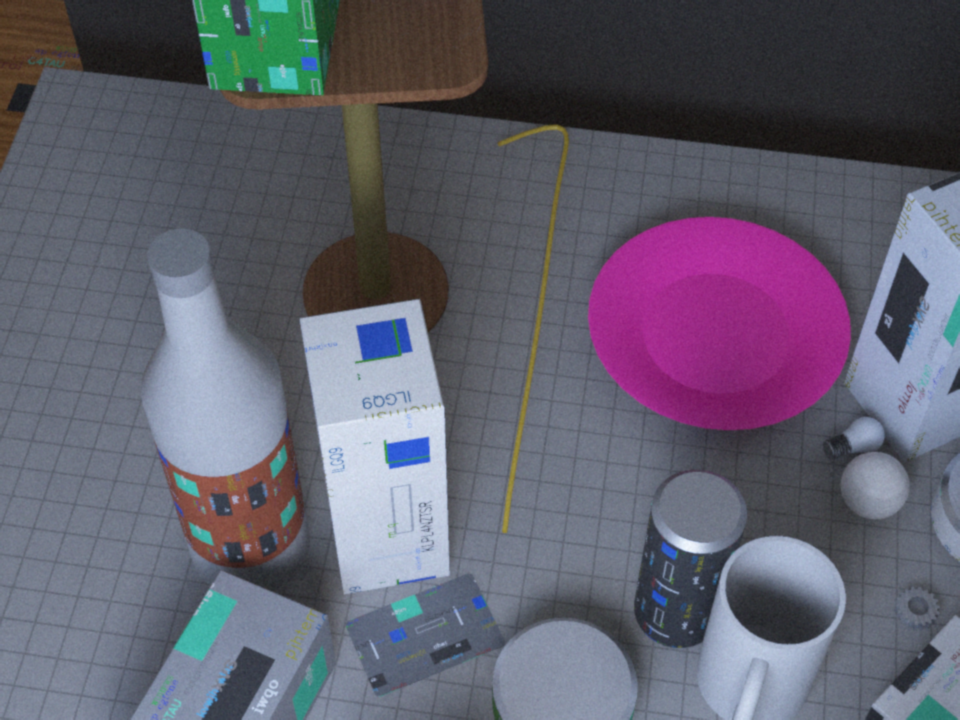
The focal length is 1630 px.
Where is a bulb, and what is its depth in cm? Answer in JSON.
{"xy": [856, 439], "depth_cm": 106.3}
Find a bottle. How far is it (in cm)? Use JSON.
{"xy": [221, 426], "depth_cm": 86.2}
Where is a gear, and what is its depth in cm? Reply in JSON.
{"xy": [914, 618], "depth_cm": 100.4}
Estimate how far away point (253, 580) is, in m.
1.003
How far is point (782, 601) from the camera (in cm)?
97.1
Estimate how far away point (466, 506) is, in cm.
105.7
